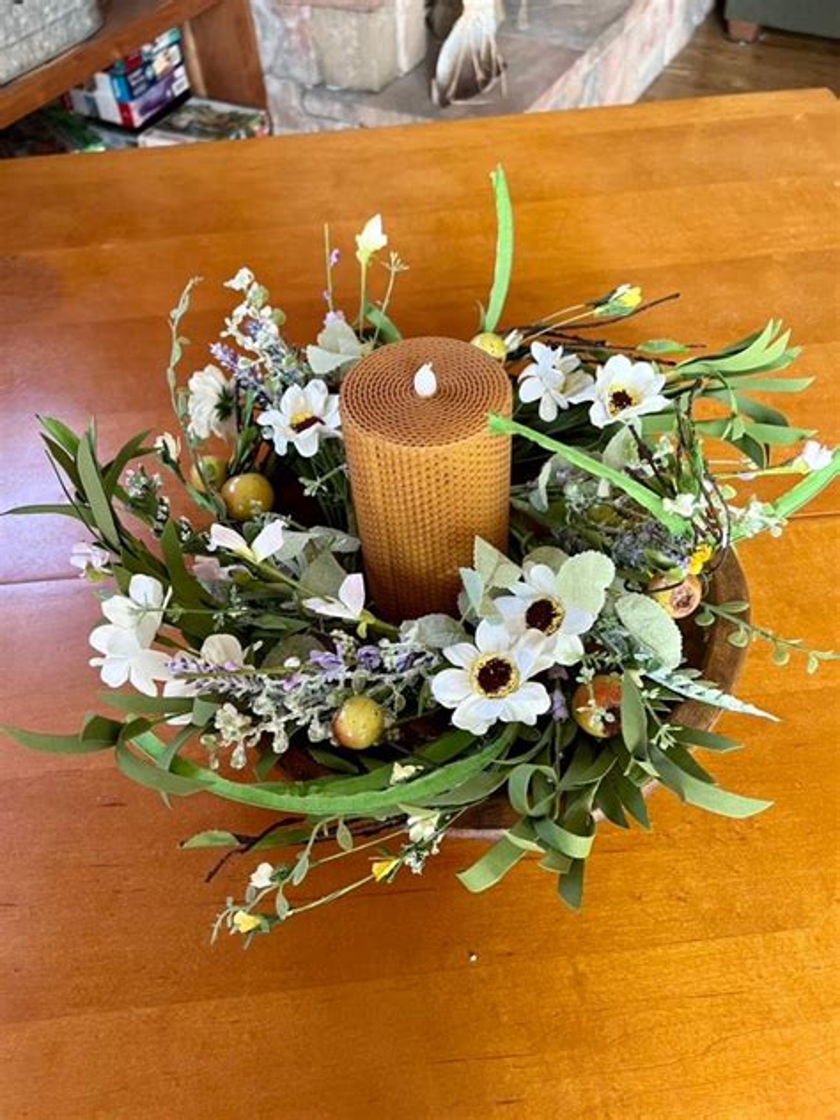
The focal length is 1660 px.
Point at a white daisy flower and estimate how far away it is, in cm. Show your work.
Position in the image: (557, 605)
Opposite edges: (513, 633), (614, 566)
Apparent span = √((614 - 513)² + (633 - 566)²) = 121 px
Physical span ≈ 5.6 cm
Depth = focal length × physical span / apparent span = 1660 × 5.6 / 121 = 76.8 cm
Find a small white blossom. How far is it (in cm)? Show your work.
Position in the image: (302, 419)
Opposite edges: (273, 442), (335, 394)
Apparent span = √((335 - 273)² + (442 - 394)²) = 78 px
Physical span ≈ 4.2 cm
Depth = focal length × physical span / apparent span = 1660 × 4.2 / 78 = 89.4 cm
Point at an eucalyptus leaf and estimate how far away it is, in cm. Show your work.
Position in the image: (651, 628)
Opposite edges: (624, 596), (679, 661)
Apparent span = √((679 - 624)² + (661 - 596)²) = 85 px
Physical span ≈ 4.0 cm
Depth = focal length × physical span / apparent span = 1660 × 4.0 / 85 = 78.1 cm
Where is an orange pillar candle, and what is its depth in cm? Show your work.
Position in the image: (426, 466)
Opposite edges: (419, 615), (433, 339)
Apparent span = √((433 - 419)² + (615 - 339)²) = 276 px
Physical span ≈ 13.4 cm
Depth = focal length × physical span / apparent span = 1660 × 13.4 / 276 = 80.6 cm
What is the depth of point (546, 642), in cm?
76.8
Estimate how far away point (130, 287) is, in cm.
131.8
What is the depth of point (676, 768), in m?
0.78
